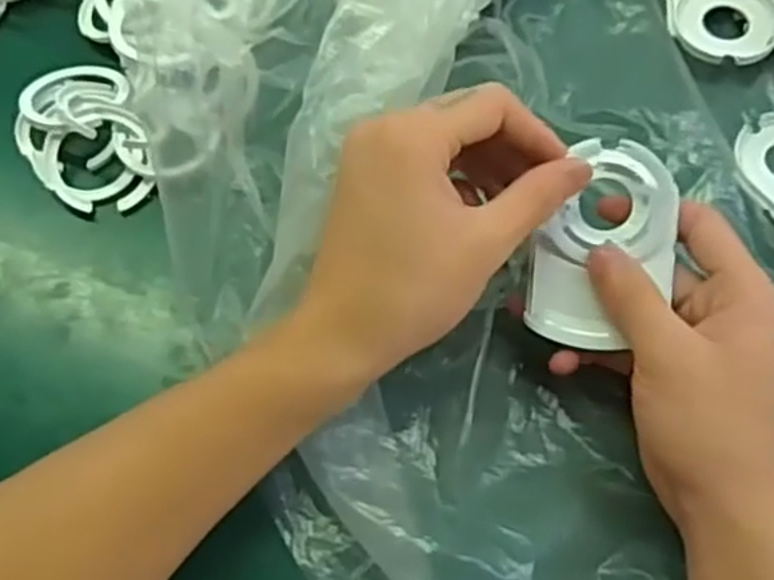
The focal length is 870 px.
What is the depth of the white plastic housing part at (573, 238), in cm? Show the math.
Edge pixels: (600, 140), (601, 352)
True size ≈ 8.7 cm
Size in pixels = √((601 - 600)² + (352 - 140)²) = 212 px
Depth = focal length × true size / size in pixels = 870 × 8.7 / 212 = 35.7 cm
